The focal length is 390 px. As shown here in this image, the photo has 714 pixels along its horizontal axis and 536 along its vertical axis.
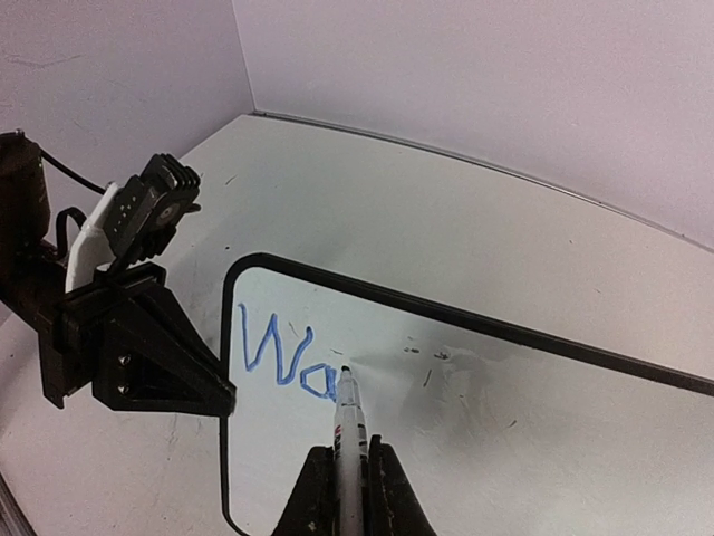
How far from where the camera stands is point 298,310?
0.162 m

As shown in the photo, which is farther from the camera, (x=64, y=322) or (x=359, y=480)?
(x=64, y=322)

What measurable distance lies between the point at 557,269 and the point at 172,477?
450mm

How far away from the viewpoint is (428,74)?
52.6cm

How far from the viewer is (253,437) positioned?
190mm

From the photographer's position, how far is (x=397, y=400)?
155 millimetres

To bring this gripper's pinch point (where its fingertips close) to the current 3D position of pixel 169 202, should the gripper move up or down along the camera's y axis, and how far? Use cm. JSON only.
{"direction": "up", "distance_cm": 8.3}

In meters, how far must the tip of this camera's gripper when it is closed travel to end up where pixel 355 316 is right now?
0.068

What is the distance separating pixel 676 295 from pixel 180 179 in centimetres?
52.3

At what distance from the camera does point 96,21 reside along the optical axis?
40.1cm

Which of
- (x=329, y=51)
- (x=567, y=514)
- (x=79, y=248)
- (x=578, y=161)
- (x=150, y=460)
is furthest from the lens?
(x=329, y=51)

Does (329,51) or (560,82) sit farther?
(329,51)

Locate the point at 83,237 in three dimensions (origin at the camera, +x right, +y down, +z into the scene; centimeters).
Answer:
(-13.7, -1.7, 16.7)

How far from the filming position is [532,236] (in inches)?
17.17

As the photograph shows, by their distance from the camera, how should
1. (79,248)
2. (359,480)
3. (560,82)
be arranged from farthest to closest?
(560,82)
(79,248)
(359,480)

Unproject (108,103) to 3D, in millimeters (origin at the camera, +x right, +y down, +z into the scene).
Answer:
(-375, -261, 484)

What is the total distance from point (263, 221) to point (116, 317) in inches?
13.18

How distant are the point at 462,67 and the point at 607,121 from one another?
22.1 centimetres

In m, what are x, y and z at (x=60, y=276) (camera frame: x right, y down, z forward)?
(-0.169, 0.004, 0.183)

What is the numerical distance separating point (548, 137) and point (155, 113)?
24.98 inches

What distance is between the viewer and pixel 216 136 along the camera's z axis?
0.673 metres

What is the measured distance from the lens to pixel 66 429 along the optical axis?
0.307 metres

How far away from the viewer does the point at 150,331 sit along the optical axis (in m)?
0.176

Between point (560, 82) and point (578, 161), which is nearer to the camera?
point (560, 82)

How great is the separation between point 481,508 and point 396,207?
0.388 m

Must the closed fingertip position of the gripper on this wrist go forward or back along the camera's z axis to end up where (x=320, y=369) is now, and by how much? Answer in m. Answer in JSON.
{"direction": "forward", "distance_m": 0.071}

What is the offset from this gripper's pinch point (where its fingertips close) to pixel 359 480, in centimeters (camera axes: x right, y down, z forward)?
(0.0, -0.4, -1.6)
